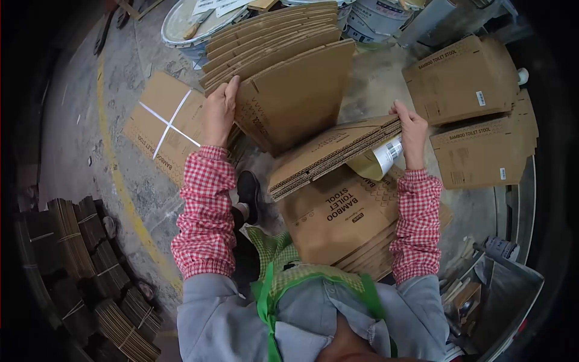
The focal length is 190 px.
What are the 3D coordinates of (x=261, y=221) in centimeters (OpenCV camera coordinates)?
(-15.2, 15.6, 80.9)

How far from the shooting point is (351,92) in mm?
757

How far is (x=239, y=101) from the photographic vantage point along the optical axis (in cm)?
35.1

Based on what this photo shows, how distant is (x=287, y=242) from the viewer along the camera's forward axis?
0.598m

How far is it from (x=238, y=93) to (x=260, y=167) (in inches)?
19.24

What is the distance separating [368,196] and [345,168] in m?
0.145

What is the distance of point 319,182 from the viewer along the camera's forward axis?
2.026 feet

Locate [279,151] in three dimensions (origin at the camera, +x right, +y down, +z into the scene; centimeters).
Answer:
(-6.5, -14.4, 76.5)

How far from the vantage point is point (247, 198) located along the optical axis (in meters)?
0.749

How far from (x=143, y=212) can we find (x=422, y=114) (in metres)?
1.655

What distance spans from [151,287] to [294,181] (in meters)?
1.300

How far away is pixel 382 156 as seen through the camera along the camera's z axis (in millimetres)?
342

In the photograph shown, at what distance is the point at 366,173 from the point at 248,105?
0.386 metres

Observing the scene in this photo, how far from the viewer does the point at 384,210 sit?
0.442m

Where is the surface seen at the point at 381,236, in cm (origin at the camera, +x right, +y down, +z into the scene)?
(21.5, 12.6, 41.4)

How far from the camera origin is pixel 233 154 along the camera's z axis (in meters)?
0.751

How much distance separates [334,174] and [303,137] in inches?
8.27

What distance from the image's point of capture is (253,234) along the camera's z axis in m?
0.547
